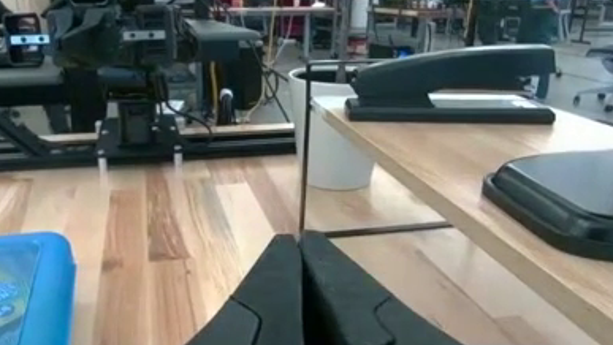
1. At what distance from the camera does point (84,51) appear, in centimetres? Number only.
50
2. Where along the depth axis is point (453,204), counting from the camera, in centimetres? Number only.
27
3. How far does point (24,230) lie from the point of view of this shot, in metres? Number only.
0.52
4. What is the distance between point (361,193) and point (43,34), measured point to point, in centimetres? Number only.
42
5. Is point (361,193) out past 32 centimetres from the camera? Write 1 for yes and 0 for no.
1
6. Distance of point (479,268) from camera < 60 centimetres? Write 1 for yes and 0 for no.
1
